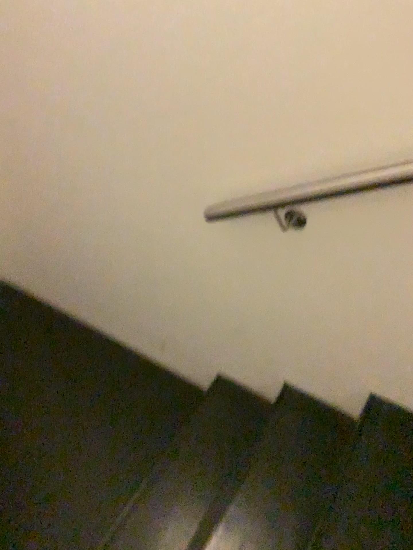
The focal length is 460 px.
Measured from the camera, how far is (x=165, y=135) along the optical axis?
122cm

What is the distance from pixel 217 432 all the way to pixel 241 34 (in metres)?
1.33

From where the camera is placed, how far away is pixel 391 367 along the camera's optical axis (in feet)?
4.22

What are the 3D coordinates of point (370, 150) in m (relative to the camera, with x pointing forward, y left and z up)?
(0.95, -0.34, 0.24)

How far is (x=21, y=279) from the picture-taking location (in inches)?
88.8

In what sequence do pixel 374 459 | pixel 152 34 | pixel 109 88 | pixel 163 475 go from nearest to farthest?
pixel 152 34 < pixel 109 88 < pixel 374 459 < pixel 163 475

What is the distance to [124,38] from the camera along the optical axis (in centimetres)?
112

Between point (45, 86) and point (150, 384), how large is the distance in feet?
4.20

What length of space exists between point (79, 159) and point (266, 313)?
2.50ft

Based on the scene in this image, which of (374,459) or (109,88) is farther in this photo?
(374,459)

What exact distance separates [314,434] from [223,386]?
41 cm

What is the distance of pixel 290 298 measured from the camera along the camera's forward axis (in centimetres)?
134

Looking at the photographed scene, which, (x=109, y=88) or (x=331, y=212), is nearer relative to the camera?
(x=331, y=212)

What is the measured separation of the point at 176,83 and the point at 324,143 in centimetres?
39

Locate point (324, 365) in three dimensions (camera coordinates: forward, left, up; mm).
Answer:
(1431, -367, -296)

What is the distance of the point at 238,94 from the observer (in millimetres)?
1052

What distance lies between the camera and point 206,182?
4.09 ft

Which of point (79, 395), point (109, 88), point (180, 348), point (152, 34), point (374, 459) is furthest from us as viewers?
point (79, 395)

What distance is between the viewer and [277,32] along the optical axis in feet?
3.12

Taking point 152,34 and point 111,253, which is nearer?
point 152,34

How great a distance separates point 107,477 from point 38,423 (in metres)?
0.39

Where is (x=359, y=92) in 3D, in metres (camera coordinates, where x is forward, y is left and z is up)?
(0.91, -0.30, 0.35)

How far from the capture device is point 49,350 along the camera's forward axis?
221 centimetres
